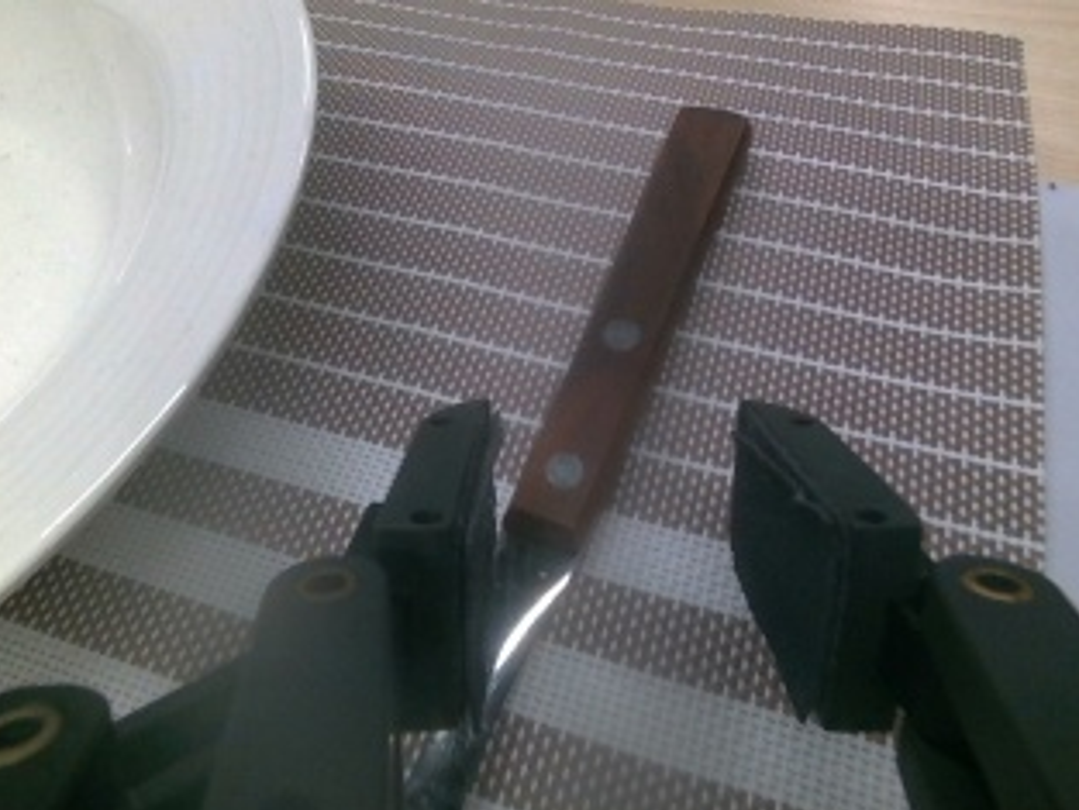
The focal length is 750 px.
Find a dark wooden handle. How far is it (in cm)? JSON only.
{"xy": [577, 456], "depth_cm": 9.9}
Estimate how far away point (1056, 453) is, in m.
0.120
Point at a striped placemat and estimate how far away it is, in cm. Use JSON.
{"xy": [501, 105], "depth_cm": 17.2}
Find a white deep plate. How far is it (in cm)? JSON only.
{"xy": [63, 139], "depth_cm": 15.7}
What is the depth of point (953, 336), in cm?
13.3
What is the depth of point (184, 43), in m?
0.140
